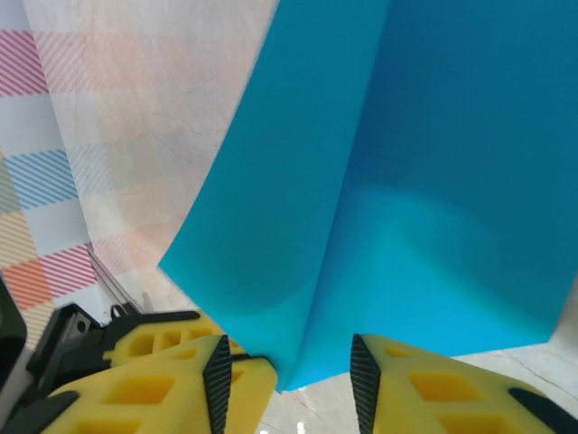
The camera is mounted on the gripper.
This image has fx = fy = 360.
Pixel (x=237, y=89) lies at roughly 165 mm from the camera.
Of pixel (x=331, y=335) and pixel (x=28, y=221), nearest the camera position is pixel (x=331, y=335).
Looking through the camera, pixel (x=95, y=185) is about 455 mm away.
The depth of pixel (x=492, y=67) is 83 mm.
